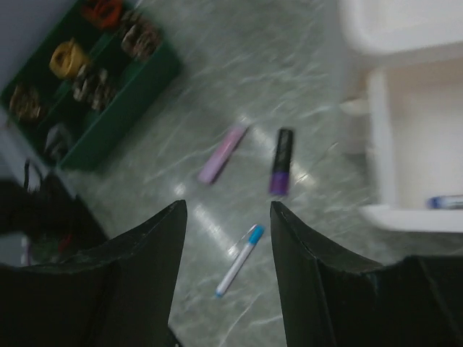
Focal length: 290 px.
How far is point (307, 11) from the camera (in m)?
0.482
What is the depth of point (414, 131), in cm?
25.1
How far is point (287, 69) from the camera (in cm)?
47.2
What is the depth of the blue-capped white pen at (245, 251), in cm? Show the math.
Physical span ≈ 12.5 cm
Edge pixels: (218, 296), (261, 225)
Span in pixels = √((261 − 218)² + (296 − 225)²) = 83 px
Depth = focal length × physical span / span in pixels = 290 × 12.5 / 83 = 43.7 cm
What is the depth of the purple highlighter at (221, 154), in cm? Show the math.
Physical span ≈ 11.3 cm
Edge pixels: (203, 181), (241, 125)
Span in pixels = √((241 − 203)² + (181 − 125)²) = 68 px
Depth = focal length × physical span / span in pixels = 290 × 11.3 / 68 = 48.2 cm
